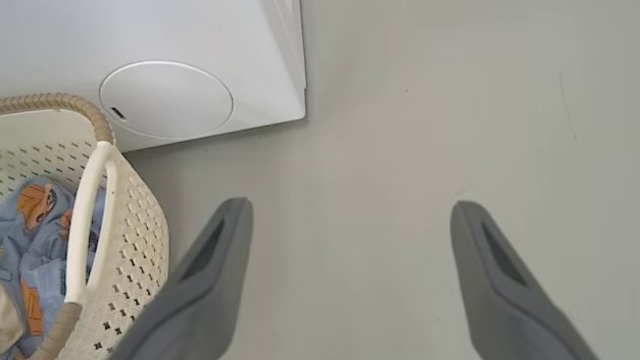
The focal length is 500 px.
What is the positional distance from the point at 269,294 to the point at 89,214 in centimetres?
16.5

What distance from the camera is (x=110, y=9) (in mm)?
328

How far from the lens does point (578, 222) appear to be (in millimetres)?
385

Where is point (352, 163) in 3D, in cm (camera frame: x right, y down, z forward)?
(2.8, -1.5, 44.6)

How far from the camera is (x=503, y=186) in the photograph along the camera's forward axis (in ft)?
1.34

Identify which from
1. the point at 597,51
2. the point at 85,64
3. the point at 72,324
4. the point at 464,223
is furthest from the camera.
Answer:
the point at 597,51

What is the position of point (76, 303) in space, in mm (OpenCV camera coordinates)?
(-131, 66, 282)

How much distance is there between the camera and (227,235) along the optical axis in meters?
0.09

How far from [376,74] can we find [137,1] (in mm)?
236

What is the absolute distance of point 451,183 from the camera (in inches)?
16.51

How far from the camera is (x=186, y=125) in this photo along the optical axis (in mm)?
451

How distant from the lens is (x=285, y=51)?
1.280 feet

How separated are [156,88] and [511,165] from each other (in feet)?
0.96

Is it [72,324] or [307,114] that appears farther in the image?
[307,114]

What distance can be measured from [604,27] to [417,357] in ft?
1.11

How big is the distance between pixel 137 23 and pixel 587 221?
357 millimetres

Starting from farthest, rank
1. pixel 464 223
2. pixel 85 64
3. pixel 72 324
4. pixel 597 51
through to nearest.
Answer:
pixel 597 51 > pixel 85 64 > pixel 72 324 > pixel 464 223

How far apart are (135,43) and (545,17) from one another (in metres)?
0.37

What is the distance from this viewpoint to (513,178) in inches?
16.13

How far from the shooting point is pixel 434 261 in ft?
1.30

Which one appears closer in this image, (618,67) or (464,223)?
(464,223)

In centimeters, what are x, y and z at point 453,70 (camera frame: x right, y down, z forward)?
(12.5, -10.2, 46.7)

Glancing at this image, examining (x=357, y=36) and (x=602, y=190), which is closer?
(x=602, y=190)
